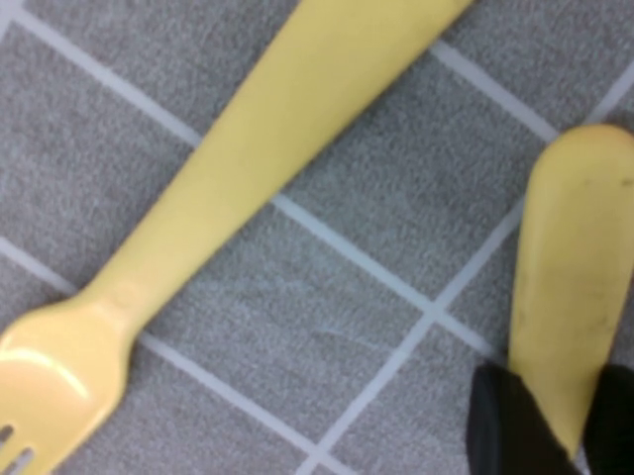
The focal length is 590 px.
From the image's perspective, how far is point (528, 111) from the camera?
106 mm

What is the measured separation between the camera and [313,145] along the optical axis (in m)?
0.099

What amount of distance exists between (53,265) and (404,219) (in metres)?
0.067

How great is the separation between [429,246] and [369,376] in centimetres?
2.8

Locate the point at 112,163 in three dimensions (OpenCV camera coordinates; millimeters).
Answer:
(-36, -15, 109)

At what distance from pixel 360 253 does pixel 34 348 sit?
6.1cm

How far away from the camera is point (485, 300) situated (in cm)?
11.5

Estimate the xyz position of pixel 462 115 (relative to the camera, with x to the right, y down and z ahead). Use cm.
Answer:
(2.7, -2.3, 10.7)

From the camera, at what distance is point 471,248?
0.112m

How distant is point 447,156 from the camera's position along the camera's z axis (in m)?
0.108

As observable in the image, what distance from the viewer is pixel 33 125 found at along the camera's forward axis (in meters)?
0.107

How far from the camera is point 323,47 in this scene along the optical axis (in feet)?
0.312

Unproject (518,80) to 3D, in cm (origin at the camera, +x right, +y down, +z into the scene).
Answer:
(3.7, -2.9, 10.5)

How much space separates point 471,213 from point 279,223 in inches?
1.40

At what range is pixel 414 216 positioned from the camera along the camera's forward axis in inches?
4.36

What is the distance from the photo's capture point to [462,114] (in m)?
0.107

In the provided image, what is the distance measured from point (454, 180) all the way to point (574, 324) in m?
0.033

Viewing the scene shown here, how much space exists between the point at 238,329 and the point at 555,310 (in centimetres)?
5.9
